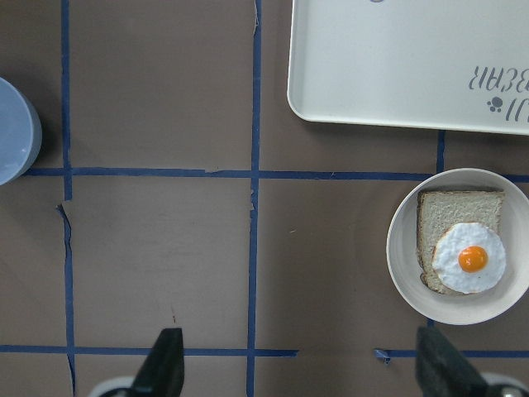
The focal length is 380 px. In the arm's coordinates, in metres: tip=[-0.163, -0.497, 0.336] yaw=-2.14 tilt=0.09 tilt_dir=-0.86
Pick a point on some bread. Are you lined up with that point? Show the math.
Bread: pixel (441, 210)
Where the gripper would land: (272, 236)
Offset right in the picture ≈ 0.211 m
Offset up in the picture ≈ 0.030 m
Picture right, in the arm's axes = (cos(yaw), sin(yaw)) = (cos(-2.14), sin(-2.14)) = (-0.539, -0.842)
Picture up, in the arm's axes = (-sin(yaw), cos(yaw)) = (0.842, -0.539)
Move = offset right × picture right + offset up × picture up = 0.211 × (-0.539, -0.842) + 0.030 × (0.842, -0.539) = (-0.088, -0.194) m
Target = tip + move = (-0.163, -0.497) + (-0.088, -0.194) = (-0.251, -0.691) m
Distance to move = √((-0.088)² + (-0.194)²) = 0.213 m
Lined up (within 0.02 m)? 0.213 ≥ 0.02, so no
